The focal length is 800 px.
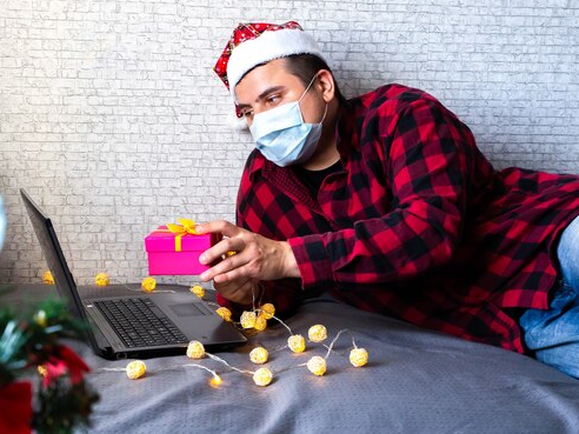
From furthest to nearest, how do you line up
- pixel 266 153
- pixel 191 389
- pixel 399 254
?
pixel 266 153
pixel 399 254
pixel 191 389

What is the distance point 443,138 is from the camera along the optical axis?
151 cm

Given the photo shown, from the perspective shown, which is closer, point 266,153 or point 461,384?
point 461,384

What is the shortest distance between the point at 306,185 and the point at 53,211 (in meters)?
0.59

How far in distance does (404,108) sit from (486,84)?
1.47 feet

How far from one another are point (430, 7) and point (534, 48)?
0.90 ft

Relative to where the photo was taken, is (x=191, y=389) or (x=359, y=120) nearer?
(x=191, y=389)

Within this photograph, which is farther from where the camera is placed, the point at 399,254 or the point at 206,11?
the point at 206,11

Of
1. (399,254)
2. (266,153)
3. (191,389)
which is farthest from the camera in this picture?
(266,153)

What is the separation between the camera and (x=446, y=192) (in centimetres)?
146

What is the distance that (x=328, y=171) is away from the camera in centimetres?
174

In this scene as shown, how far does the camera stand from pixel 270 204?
1.75 metres

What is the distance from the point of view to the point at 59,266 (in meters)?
1.23

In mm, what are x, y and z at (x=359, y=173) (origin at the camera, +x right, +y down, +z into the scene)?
(144, -90, 1657)

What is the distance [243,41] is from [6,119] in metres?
0.57

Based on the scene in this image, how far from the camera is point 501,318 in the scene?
5.12ft

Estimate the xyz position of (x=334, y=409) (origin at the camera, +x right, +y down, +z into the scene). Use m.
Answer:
(0.07, 0.28, 1.16)

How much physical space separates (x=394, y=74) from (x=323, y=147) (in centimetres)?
31

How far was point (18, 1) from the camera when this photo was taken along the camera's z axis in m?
1.74

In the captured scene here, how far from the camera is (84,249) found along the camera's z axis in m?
1.87

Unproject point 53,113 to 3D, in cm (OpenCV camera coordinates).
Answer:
(-53, -23, 179)

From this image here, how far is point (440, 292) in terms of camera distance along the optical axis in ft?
5.35

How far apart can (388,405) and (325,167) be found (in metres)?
0.67
